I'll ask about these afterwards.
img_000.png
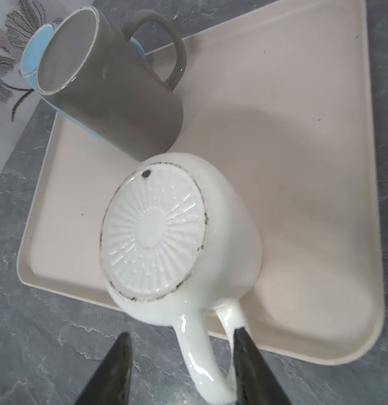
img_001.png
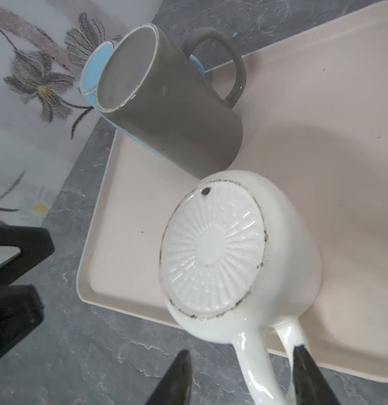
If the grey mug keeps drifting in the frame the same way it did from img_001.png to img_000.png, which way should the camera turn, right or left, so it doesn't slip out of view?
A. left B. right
A
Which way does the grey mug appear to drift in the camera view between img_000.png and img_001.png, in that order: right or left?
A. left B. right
B
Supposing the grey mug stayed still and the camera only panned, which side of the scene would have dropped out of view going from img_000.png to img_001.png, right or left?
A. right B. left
A
